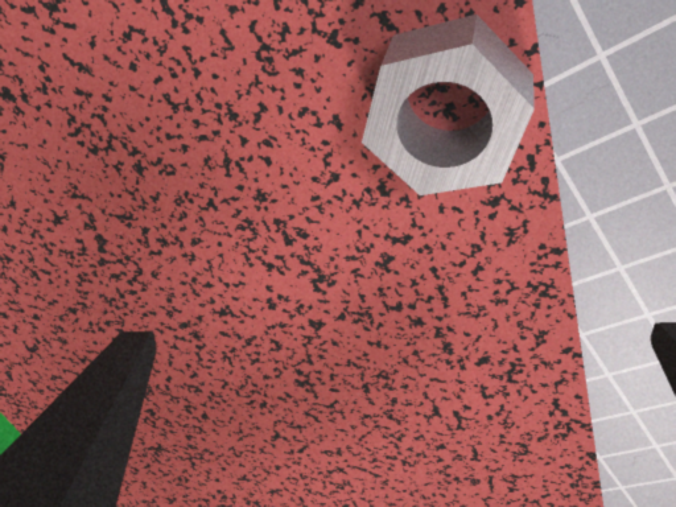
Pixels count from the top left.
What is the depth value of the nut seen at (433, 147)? 18.0 cm
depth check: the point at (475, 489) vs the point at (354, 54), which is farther the point at (475, 489)
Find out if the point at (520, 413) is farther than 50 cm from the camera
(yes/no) no
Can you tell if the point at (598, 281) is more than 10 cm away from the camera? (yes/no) yes
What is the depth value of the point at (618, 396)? 24.2 cm
